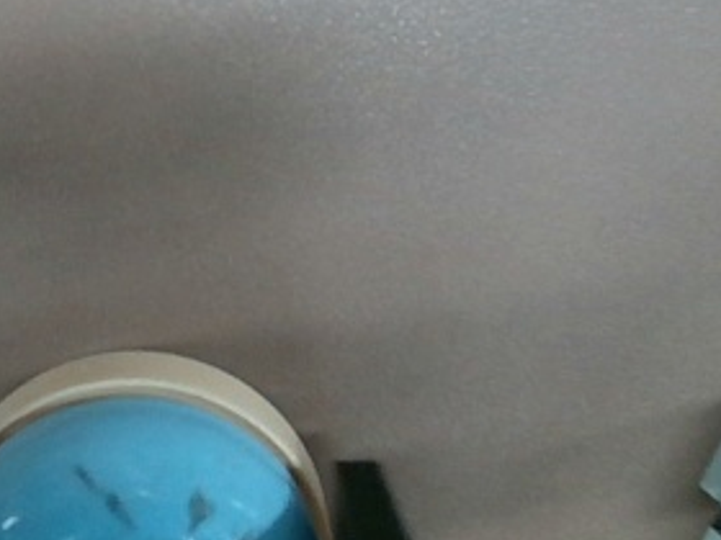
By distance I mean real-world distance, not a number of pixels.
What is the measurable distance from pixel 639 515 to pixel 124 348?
3.59 inches

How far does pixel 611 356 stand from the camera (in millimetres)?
176

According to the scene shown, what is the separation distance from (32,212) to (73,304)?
17 mm

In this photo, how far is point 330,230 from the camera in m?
0.164

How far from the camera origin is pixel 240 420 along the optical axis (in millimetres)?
150

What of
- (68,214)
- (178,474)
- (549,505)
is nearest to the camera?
(178,474)

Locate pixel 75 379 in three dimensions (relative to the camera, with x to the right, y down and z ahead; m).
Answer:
(-0.044, 0.017, 0.152)

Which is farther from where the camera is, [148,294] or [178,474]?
[148,294]

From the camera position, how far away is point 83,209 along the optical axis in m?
0.156

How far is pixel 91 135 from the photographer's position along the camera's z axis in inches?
6.05

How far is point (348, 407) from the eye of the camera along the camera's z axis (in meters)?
0.171

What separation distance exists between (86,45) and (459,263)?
0.230 ft

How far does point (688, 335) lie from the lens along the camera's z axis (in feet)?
0.584

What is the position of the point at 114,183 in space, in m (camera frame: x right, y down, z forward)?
(-0.039, -0.014, 0.156)

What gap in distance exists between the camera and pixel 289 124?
0.521 ft

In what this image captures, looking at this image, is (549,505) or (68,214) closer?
(68,214)

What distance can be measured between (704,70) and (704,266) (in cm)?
3.2

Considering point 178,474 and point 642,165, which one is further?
point 642,165

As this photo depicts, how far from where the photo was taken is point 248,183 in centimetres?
16.0

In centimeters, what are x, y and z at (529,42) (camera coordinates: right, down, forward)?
(2.7, -3.7, 16.3)

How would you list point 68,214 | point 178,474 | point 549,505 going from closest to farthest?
point 178,474
point 68,214
point 549,505

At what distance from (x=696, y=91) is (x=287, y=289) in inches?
2.90
